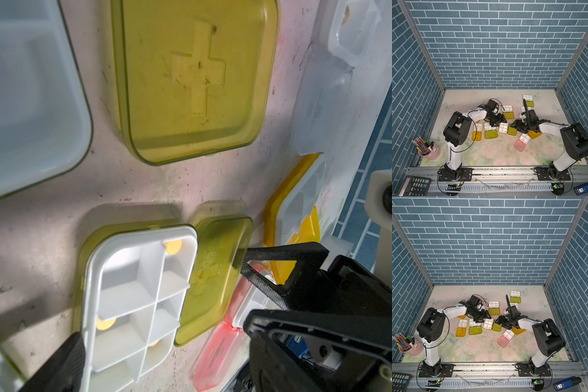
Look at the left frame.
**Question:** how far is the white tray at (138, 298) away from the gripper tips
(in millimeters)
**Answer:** Approximately 24 mm.

